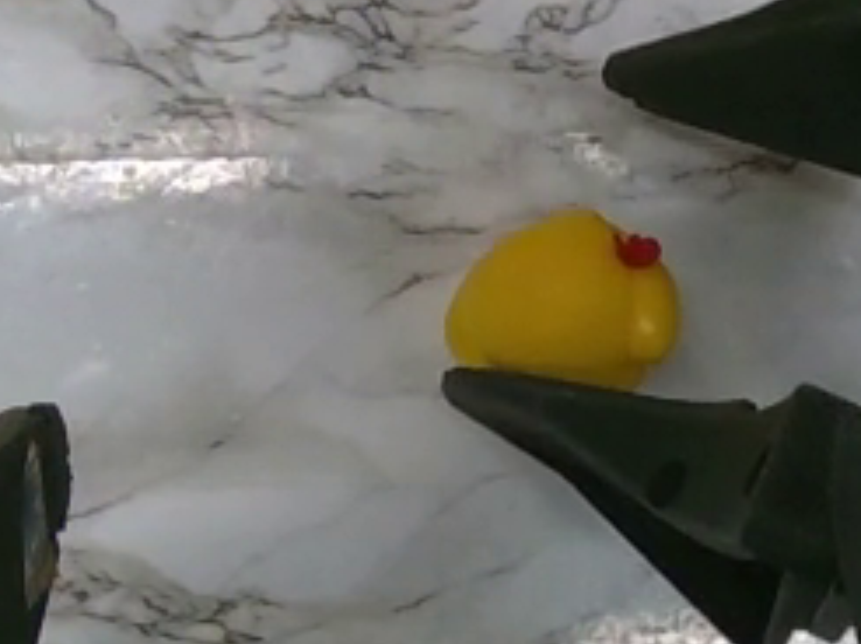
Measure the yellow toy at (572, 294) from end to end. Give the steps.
Real size ≈ 4.2 cm
Edges: (463, 278), (677, 311)
Apparent size = √((677 - 463)² + (311 - 278)²) = 217 px
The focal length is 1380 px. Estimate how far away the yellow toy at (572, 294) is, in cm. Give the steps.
Depth = focal length × real size / apparent size = 1380 × 4.2 / 217 = 26.7 cm
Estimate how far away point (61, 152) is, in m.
0.284
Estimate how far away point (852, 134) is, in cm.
25.9
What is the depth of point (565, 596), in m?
0.300
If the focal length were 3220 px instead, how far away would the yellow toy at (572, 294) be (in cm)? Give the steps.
Depth = focal length × real size / apparent size = 3220 × 4.2 / 217 = 62.3 cm
